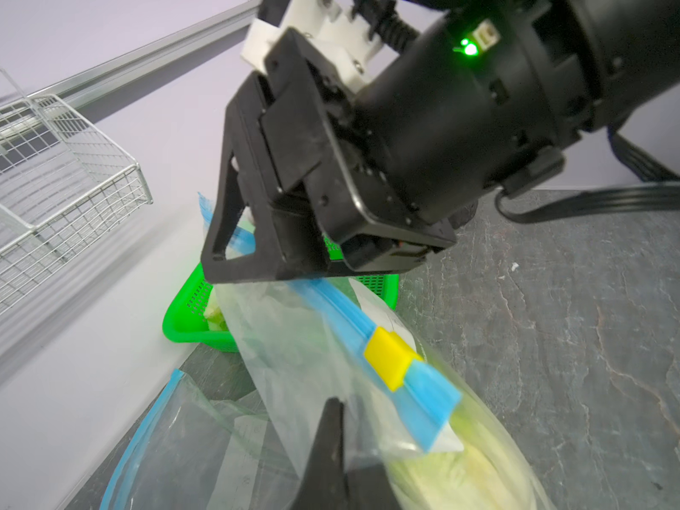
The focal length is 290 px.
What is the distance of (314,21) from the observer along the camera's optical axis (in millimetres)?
107

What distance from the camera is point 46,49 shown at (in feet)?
1.150

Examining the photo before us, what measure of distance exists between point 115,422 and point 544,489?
596 millimetres

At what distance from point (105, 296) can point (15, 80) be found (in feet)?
0.919

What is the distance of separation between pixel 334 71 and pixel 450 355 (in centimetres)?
35.1

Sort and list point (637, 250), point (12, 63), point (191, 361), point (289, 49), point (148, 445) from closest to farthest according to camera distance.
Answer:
point (289, 49), point (12, 63), point (637, 250), point (148, 445), point (191, 361)

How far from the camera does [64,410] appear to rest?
0.426m

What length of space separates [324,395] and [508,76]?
0.104 metres

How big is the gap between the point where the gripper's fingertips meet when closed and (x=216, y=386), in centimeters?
43.1

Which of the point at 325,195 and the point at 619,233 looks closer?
the point at 325,195

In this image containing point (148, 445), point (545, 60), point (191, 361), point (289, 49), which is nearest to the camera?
point (545, 60)

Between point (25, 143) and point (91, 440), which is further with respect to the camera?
point (91, 440)

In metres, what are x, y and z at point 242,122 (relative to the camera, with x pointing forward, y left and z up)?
(0.105, 0.036, 0.046)

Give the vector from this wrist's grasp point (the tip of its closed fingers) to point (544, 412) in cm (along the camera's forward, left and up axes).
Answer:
(20.0, -21.0, -10.2)

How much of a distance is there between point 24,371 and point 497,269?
0.679 m

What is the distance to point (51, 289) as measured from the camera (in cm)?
40.1

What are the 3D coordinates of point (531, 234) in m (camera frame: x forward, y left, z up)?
(0.453, -0.302, 0.030)

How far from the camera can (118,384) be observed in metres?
0.477

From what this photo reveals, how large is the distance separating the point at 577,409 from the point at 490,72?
0.348m

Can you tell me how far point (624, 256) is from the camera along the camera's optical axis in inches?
14.95

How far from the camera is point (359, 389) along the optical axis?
3.53 inches

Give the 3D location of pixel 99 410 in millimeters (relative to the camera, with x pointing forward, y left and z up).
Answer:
(460, 386, -234)

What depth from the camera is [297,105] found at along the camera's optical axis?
0.296 feet

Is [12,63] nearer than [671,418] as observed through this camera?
No

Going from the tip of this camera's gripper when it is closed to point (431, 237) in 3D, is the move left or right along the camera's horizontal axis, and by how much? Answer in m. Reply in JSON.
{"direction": "right", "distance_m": 0.034}

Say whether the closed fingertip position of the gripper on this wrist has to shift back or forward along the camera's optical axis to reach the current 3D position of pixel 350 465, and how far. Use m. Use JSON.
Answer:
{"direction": "back", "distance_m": 0.027}

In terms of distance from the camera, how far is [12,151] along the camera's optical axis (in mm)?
332
